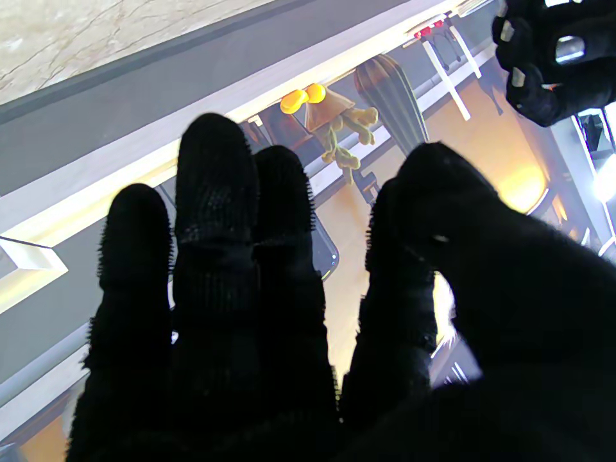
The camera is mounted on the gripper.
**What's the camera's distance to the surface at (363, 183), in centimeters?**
60.0 centimeters

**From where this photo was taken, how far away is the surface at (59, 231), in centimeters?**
35.8 centimeters

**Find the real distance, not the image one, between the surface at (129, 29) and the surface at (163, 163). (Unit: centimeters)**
14.8 centimeters

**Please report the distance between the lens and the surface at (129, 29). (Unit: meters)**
0.351 meters

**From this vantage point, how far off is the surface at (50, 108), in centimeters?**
36.7 centimeters

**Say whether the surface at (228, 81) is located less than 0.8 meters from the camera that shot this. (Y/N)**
Y

